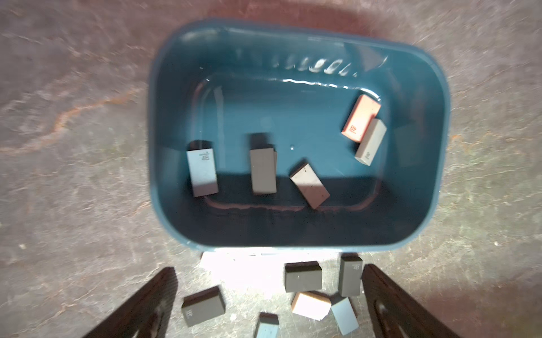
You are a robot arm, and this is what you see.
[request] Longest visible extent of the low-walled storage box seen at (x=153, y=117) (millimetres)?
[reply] ~245 mm
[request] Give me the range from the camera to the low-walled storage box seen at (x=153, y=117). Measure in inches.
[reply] ~5.3 in
